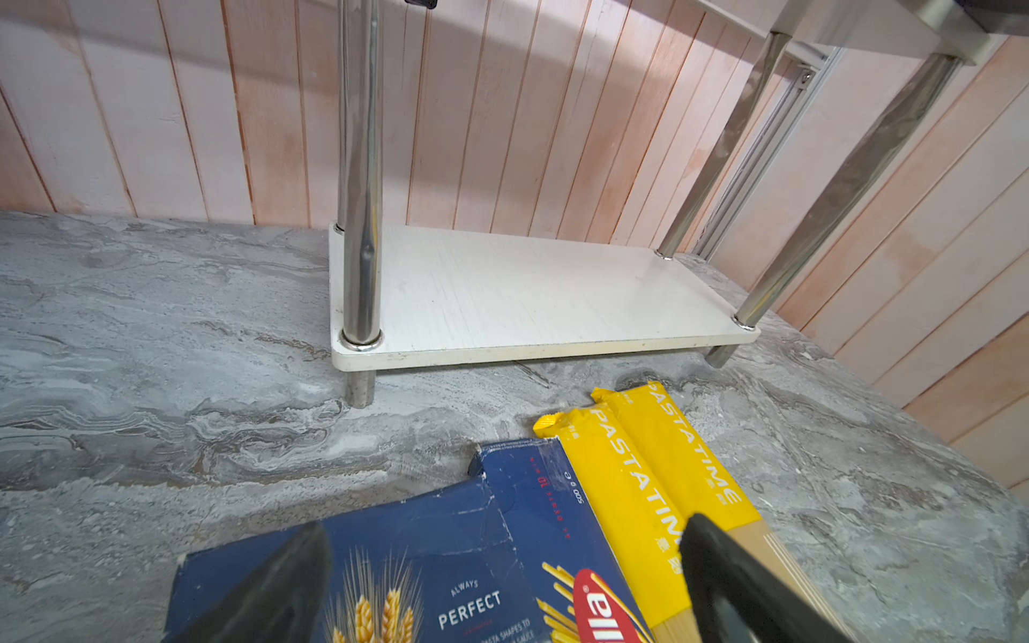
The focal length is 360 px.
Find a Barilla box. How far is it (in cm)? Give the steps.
Location: (409, 570)
Opposite edges: (185, 559), (518, 559)
Size in the image = 518 - 185 = 333 px
True size ~ 13.9 cm
Distance = focal length * true size / size in the image = 360 * 13.9 / 333 = 15.0 cm
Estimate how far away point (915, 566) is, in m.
0.321
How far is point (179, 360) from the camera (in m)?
0.285
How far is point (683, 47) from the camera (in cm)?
54.9
